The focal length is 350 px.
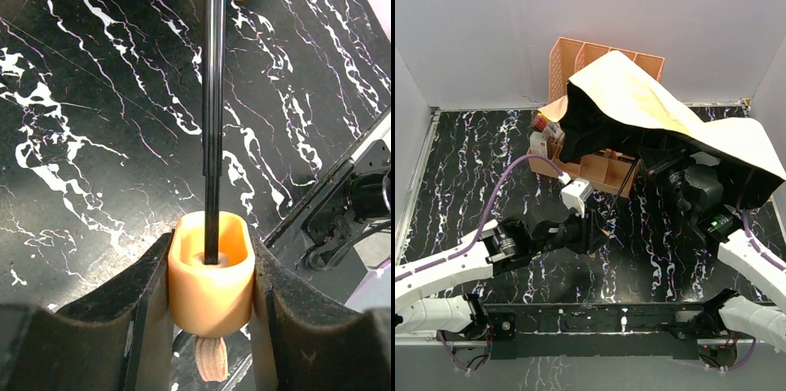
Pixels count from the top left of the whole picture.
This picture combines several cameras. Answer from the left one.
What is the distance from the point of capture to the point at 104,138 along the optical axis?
323 mm

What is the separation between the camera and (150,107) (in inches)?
13.61

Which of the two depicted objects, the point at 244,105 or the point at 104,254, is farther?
the point at 244,105

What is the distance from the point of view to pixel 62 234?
29.7 centimetres

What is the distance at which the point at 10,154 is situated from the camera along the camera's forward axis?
28.8 cm

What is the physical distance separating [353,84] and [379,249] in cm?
23.2

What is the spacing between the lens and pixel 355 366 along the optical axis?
0.04m

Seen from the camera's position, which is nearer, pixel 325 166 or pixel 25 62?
pixel 25 62

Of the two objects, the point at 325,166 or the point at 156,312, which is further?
the point at 325,166

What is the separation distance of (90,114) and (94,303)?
0.27m

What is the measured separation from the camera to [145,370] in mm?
86

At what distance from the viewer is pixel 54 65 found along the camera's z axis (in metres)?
0.31

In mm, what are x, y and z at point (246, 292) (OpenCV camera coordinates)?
(17, 31, 113)

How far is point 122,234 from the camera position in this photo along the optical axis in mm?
318

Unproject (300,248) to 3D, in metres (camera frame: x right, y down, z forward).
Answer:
(0.123, 0.061, 0.405)

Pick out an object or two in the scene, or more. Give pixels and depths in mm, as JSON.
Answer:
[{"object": "cream handle", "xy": [210, 277], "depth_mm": 109}]

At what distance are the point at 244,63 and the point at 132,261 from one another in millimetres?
254

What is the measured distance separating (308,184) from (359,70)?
206 millimetres
